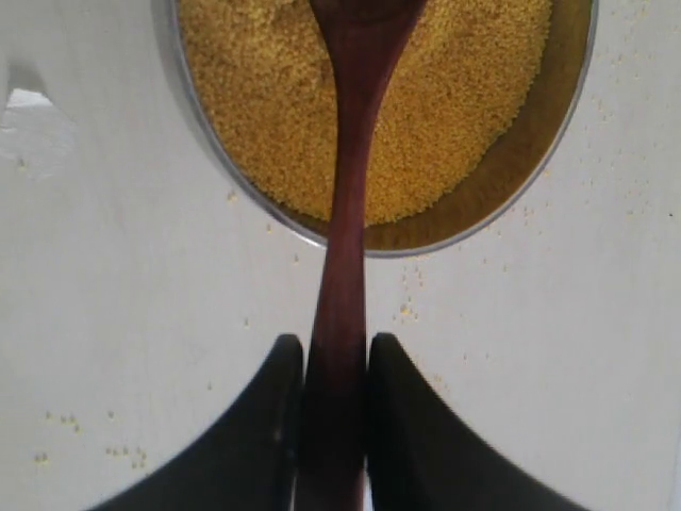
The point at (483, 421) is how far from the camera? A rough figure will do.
Close to 0.30 m.

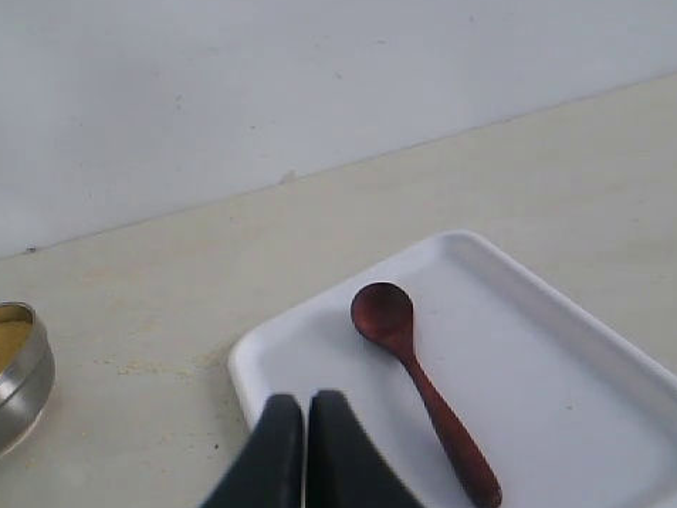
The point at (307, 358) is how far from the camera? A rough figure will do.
Close to 0.47 m.

